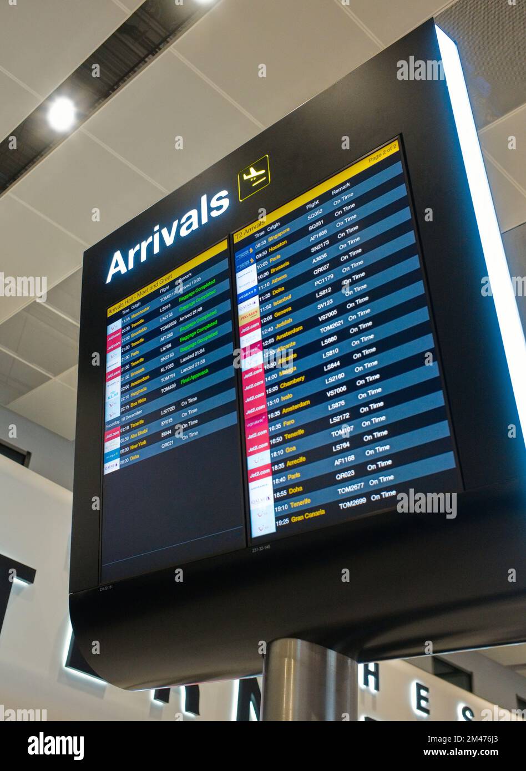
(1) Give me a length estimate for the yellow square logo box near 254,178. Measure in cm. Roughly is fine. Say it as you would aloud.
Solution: Twenty centimetres
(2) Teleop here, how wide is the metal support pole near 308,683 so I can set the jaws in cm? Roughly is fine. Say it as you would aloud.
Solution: Twenty-eight centimetres
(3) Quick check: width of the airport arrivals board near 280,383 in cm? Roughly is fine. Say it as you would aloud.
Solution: One hundred sixty-three centimetres
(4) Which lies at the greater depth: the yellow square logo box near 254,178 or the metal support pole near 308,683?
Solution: The yellow square logo box
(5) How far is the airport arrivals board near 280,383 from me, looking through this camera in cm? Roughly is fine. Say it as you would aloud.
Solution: Three hundred eighty-nine centimetres
